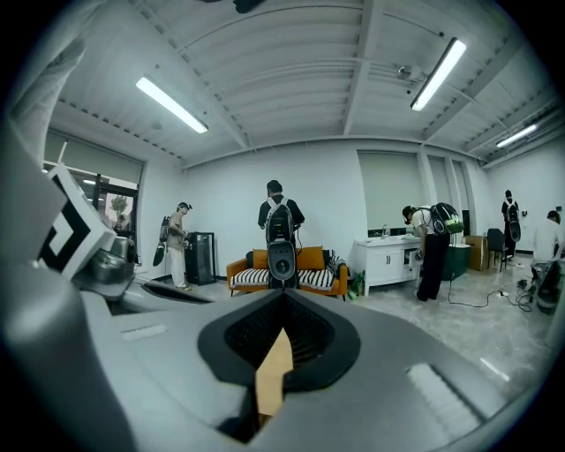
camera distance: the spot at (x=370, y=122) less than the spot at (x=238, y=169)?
Yep.
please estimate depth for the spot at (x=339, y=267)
Around 4.9ft.
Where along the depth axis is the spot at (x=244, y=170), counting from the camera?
Around 8.1ft.
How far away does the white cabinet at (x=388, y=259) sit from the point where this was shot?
Around 4.9ft.
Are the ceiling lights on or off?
The ceiling lights are on.
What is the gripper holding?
Nothing that can be clearly seen.
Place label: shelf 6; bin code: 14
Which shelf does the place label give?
The place label gives shelf 6.
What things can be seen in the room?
There are several people wearing backpacks, an orange sofa with cushions, a white cabinet, a black cabinet-like unit, a cardboard box, a chair, cables on the floor and long ceiling lights.
